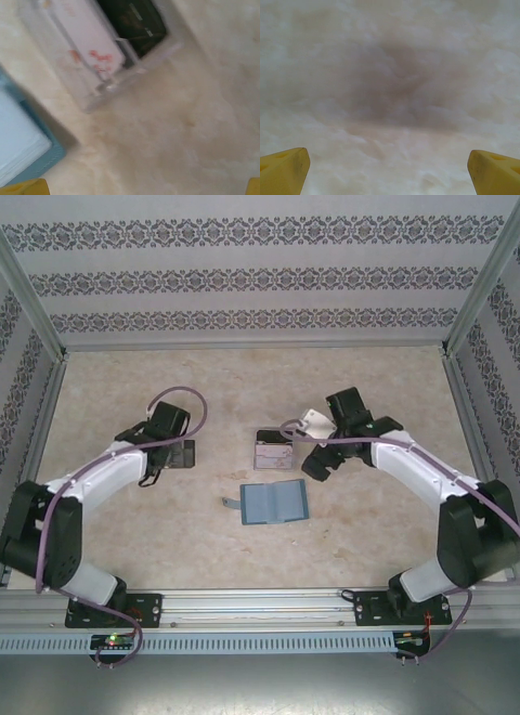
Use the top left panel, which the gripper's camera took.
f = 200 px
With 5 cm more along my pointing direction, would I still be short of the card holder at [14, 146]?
Yes
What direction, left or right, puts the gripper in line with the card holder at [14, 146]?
Left
